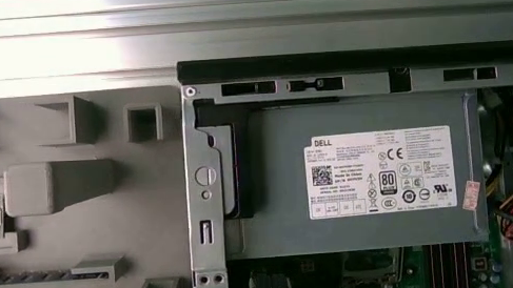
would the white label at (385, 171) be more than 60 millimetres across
no
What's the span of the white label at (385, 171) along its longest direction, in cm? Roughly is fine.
8 centimetres
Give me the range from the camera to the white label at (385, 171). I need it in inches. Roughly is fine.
8 inches
